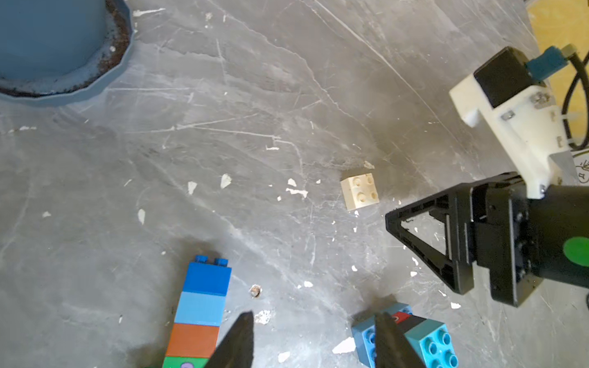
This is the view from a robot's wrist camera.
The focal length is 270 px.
- pixel [578, 328] distance to camera: 15.7 in
- lens-to-white square brick at [360, 191] distance: 11.3 in
- pixel [128, 163]-to-pixel [394, 12] depth gap: 6.6 in
- pixel [50, 175] to the white square brick at [360, 191] dist: 10.3 in
- pixel [204, 7] rearward offset from pixel [508, 106]: 5.1 in
- estimated depth of pixel [290, 331]: 9.9 in
- pixel [50, 175] camera depth: 8.5 in
- pixel [290, 331] distance from pixel [578, 328]: 18.4 in
